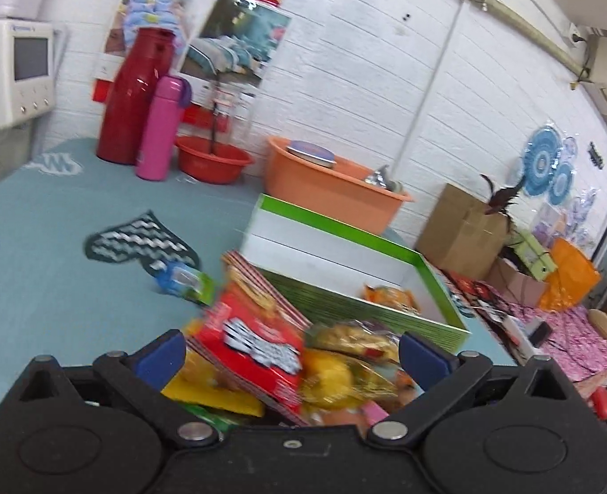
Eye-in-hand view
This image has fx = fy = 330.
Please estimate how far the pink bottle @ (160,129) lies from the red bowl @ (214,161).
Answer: around 12.8 cm
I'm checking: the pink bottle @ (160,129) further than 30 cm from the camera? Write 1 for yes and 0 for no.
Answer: 1
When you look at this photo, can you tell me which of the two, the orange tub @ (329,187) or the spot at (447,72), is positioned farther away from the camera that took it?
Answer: the spot at (447,72)
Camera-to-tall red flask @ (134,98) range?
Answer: around 53.0 cm
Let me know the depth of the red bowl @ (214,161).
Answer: around 60.7 cm
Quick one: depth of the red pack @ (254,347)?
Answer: around 18.1 cm
